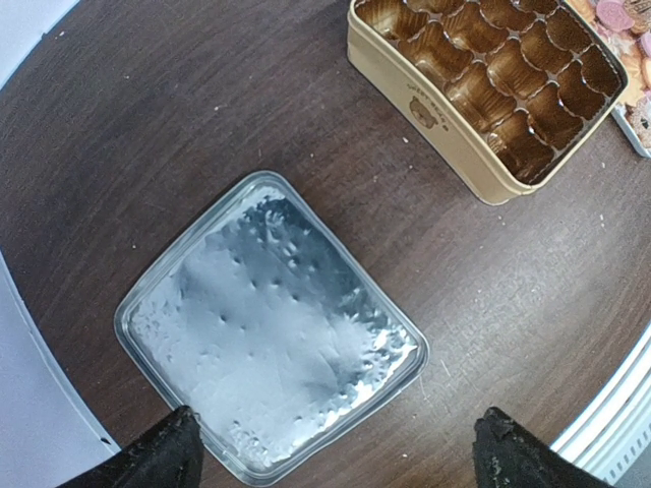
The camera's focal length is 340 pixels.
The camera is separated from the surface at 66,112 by 10.0 inches.
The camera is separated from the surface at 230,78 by 9.9 inches.
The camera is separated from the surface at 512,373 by 9.4 inches.
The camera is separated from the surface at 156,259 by 9.7 inches.
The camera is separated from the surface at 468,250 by 9.6 inches.
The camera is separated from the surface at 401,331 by 9.3 inches.
